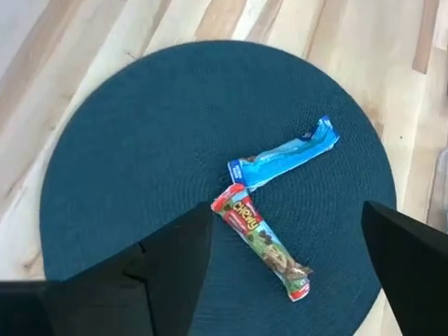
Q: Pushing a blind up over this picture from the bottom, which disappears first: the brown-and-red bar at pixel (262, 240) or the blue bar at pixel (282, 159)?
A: the brown-and-red bar
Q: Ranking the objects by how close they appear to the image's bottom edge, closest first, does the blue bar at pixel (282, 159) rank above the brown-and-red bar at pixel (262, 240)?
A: no
